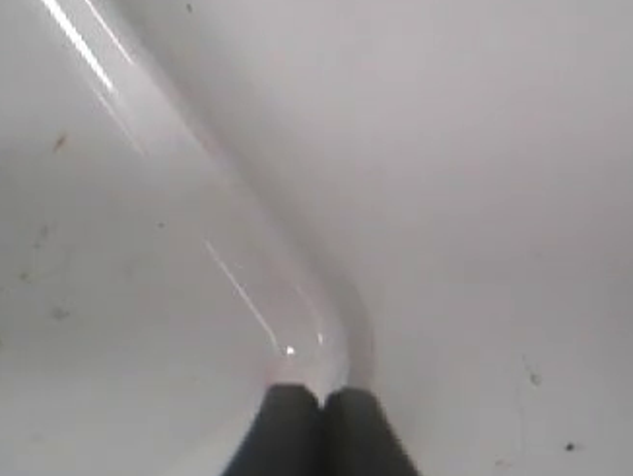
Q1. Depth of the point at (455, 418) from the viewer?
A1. 24.5 centimetres

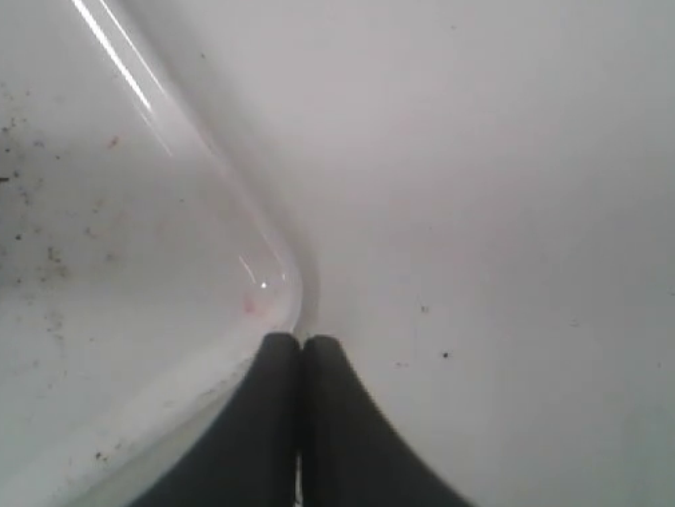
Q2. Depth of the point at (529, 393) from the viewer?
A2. 26.4 centimetres

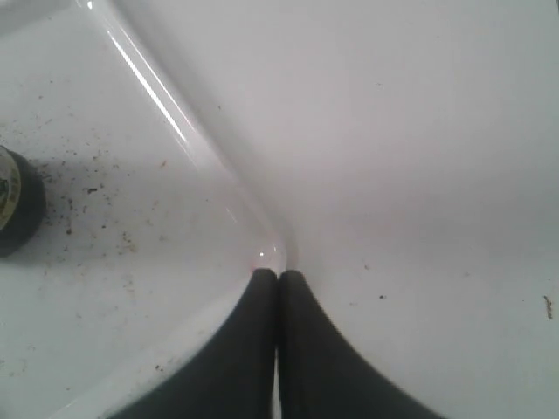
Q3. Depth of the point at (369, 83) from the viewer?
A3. 30.0 centimetres

